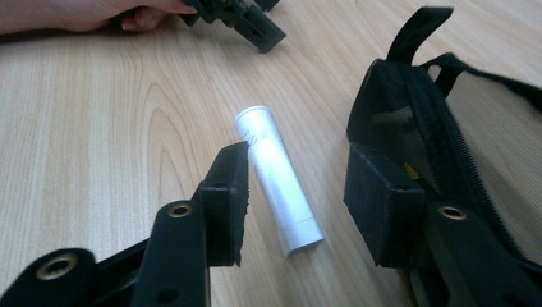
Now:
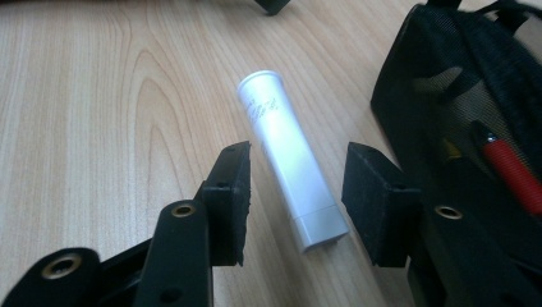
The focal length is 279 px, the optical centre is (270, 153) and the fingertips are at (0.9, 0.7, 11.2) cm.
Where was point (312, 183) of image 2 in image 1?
[295, 199]
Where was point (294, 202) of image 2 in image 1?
[280, 215]
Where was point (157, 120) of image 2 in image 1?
[166, 146]
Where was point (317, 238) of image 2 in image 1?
[299, 244]
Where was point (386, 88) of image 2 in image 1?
[359, 118]
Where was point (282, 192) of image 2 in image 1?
[270, 207]
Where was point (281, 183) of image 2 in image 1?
[270, 199]
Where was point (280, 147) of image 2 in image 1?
[270, 170]
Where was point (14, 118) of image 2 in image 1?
[44, 143]
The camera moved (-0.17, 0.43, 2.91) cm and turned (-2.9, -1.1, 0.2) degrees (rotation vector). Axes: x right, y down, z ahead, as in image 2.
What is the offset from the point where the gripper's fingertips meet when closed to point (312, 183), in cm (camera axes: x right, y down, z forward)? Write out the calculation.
Match in image 1: (295, 199)
Lens distortion: small
Without the rotation = (295, 199) rotated by (2.9, 1.1, -0.2) degrees = (300, 185)
Disparity in x = 300 - 312 = -12 px
Pixels from centre = 300 - 270 = 30 px
Depth = (focal length * move right - pixels from centre * move ahead) / disparity = (279 * (-0.17) - 30 * 2.91) / (-12) = (-47.43 - 87.3) / (-12) = -134.73 / (-12) = 11.2 cm
Right of the camera = (x - centre x) * depth / focal length = (312 - 270) * 11.2 / 279 = 1.7 cm
Down from the camera = (y - centre y) * depth / focal length = (183 - 153) * 11.2 / 279 = 1.2 cm
From the fingertips = (right, down, depth) - fingertips = (1.7, 1.2, 11.2) - (0.9, 0.7, 11.2) = (0.8, 0.5, 0.0) cm
Between the fingers? yes
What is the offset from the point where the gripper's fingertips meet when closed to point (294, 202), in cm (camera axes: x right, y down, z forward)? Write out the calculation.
Match in image 1: (280, 215)
Lens distortion: small
Without the rotation = (280, 215) rotated by (2.9, 1.1, -0.2) degrees = (285, 200)
Disparity in x = 285 - 294 = -9 px, too small to triangulate
Depth by eye: about 11.5 cm
Right of the camera = (x - centre x) * depth / focal length = (294 - 270) * 11.5 / 279 = 1.0 cm
Down from the camera = (y - centre y) * depth / focal length = (202 - 153) * 11.5 / 279 = 2.0 cm
From the fingertips = (right, down, depth) - fingertips = (1.0, 2.0, 11.5) - (0.9, 0.7, 11.2) = (0.1, 1.3, 0.3) cm
Between the fingers? maybe
